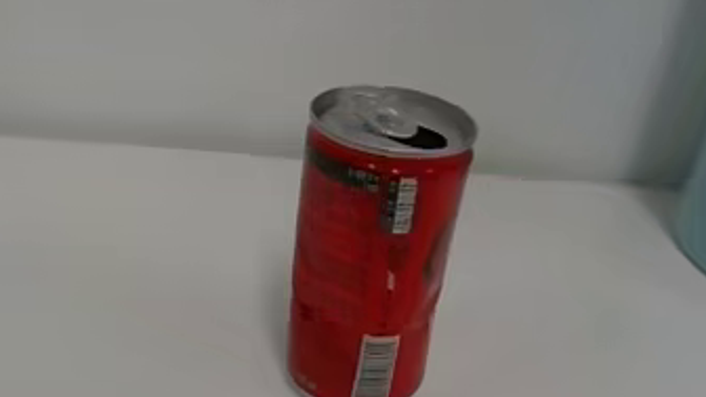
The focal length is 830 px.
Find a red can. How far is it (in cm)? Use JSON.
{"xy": [381, 198], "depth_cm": 23.9}
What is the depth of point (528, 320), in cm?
35.6
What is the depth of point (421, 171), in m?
0.236
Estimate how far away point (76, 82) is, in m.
0.441
